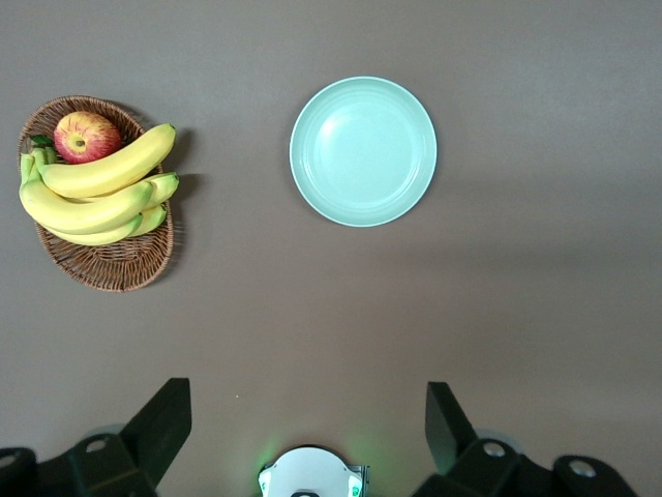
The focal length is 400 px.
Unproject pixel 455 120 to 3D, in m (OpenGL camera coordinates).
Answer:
(0.167, 0.182, -0.549)

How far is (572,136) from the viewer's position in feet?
1.802

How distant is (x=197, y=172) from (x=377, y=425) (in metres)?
0.515

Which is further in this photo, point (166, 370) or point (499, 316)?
point (166, 370)

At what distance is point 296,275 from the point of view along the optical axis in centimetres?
62.5

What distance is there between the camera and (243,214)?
599mm

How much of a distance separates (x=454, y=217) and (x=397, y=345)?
22.4 centimetres

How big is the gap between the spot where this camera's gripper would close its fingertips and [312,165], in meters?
0.442

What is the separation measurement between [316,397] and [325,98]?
47.9 cm

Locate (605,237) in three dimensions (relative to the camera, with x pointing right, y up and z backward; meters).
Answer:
(0.402, 0.023, -0.590)

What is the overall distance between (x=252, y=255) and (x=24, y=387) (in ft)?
1.622

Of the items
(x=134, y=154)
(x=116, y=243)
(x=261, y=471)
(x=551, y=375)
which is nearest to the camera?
(x=134, y=154)

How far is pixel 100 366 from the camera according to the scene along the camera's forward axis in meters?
0.687

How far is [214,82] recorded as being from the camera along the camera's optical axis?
0.546 m

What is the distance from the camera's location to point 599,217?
0.581m

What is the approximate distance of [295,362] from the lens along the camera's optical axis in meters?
0.670

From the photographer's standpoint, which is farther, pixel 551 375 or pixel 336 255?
pixel 551 375

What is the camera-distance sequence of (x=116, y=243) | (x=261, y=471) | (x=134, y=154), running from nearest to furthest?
1. (x=134, y=154)
2. (x=116, y=243)
3. (x=261, y=471)

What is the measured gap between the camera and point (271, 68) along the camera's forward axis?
538mm

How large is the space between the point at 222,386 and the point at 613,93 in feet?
2.417

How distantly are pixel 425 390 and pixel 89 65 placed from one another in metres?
0.705

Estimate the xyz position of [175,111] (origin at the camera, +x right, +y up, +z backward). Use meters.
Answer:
(-0.223, 0.198, -0.558)

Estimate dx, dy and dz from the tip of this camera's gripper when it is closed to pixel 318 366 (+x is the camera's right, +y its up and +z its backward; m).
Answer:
(-0.017, -0.127, -0.506)

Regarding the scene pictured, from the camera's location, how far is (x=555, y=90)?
20.98 inches

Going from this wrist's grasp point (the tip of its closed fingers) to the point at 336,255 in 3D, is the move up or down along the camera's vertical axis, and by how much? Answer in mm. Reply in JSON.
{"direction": "up", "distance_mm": 59}

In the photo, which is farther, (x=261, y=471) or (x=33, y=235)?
(x=261, y=471)

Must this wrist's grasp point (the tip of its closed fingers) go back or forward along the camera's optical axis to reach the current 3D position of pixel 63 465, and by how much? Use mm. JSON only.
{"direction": "back", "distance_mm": 63}
